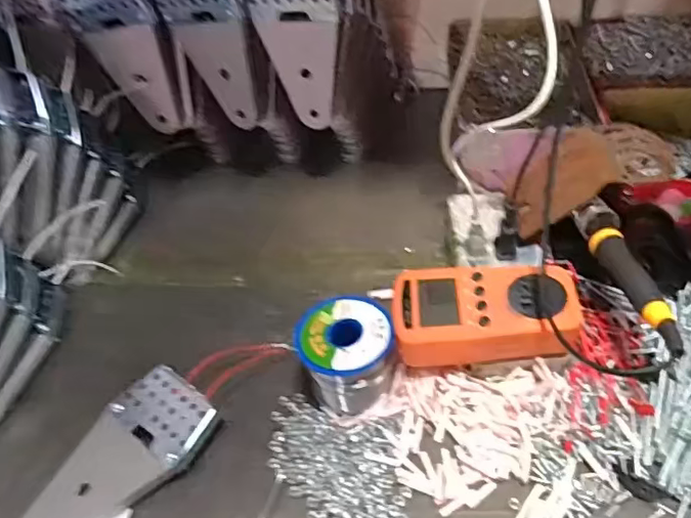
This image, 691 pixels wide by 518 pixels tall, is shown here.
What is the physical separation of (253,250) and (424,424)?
245mm

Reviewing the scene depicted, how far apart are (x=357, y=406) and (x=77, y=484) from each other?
0.185 m

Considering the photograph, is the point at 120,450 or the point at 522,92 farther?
the point at 522,92

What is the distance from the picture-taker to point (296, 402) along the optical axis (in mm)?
430

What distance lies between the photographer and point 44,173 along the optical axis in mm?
497

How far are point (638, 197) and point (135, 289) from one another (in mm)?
433

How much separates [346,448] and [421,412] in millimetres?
57

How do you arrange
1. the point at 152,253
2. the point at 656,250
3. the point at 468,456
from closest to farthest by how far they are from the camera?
the point at 468,456 → the point at 656,250 → the point at 152,253

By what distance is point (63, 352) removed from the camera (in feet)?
1.600

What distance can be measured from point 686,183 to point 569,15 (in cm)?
27.2

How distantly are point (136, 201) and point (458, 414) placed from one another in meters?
0.376

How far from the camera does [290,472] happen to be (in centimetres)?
38.7

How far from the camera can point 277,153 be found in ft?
2.088

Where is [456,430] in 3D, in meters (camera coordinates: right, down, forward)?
(0.078, 0.120, 0.389)

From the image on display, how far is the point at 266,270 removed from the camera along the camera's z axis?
53.9cm

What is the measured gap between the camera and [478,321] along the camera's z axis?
37.9 cm

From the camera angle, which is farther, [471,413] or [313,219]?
[313,219]

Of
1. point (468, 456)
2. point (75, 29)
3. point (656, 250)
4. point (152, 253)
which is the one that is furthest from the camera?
point (152, 253)

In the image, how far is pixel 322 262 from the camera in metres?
0.536

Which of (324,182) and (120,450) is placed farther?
(324,182)

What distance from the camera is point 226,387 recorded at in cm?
43.0

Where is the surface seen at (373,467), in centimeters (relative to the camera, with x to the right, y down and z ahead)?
(1.9, 14.1, 38.0)

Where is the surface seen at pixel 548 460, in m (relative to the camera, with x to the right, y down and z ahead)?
(0.137, 0.136, 0.364)
